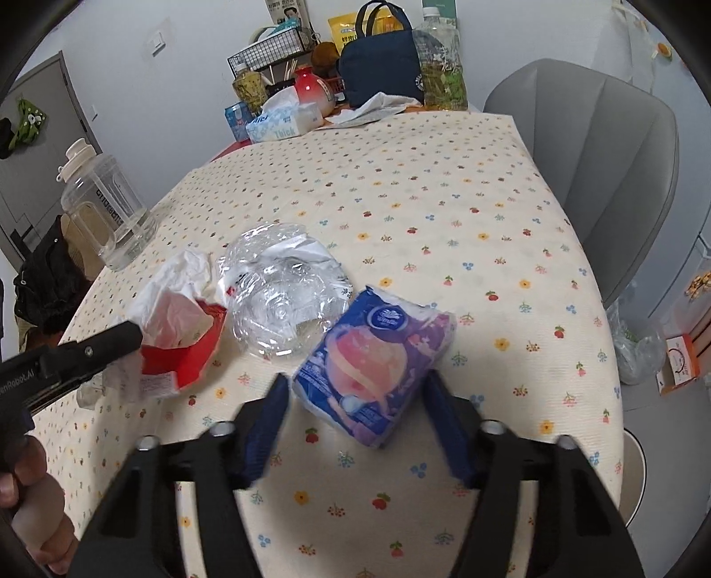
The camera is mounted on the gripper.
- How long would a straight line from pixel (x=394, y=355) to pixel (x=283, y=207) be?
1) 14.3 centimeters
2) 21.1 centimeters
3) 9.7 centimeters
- 2
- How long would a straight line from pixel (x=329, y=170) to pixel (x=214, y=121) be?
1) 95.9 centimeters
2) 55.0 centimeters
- 1
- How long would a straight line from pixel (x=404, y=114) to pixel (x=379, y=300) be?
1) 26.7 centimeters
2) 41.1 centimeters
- 2
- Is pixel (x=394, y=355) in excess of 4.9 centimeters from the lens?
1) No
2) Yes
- 2
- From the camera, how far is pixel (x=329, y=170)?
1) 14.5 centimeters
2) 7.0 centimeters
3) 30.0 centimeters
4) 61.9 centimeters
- 3
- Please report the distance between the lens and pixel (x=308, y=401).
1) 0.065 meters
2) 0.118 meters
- 2
